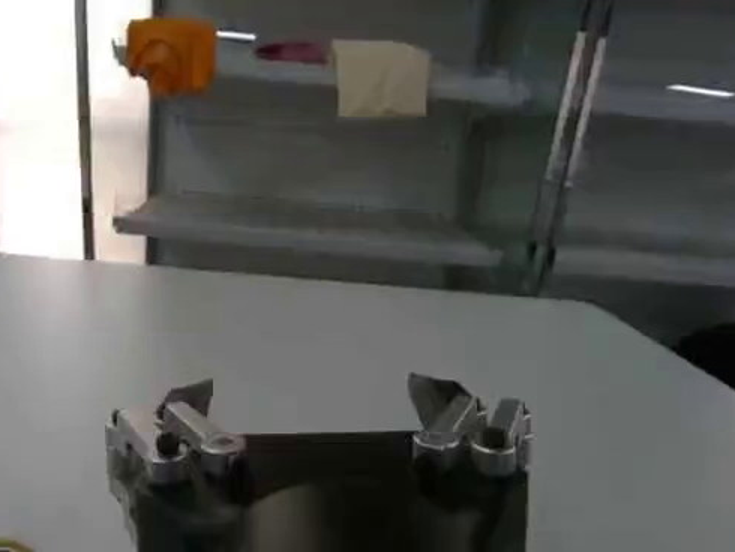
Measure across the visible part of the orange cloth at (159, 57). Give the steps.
True span ≈ 18.6 cm
Opposite edges: (126, 57), (215, 57)
Span in the image = 215 - 126 = 89 px
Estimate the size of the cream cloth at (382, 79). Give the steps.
True span ≈ 19.5 cm
Opposite edges: (338, 79), (429, 79)
Span in the image = 429 - 338 = 91 px
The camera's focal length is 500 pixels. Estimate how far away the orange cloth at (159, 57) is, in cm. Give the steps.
Depth = focal length · true span / span in the image = 500 · 18.6 / 89 = 104.5 cm
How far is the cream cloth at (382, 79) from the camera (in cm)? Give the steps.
Depth = focal length · true span / span in the image = 500 · 19.5 / 91 = 107.1 cm
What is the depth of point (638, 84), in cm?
135.6
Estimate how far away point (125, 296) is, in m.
0.506
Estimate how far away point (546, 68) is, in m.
1.221
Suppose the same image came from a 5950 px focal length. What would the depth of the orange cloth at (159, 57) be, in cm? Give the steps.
Depth = focal length · true span / span in the image = 5950 · 18.6 / 89 = 1243.5 cm
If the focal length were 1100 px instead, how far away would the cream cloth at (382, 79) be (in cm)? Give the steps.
Depth = focal length · true span / span in the image = 1100 · 19.5 / 91 = 235.7 cm
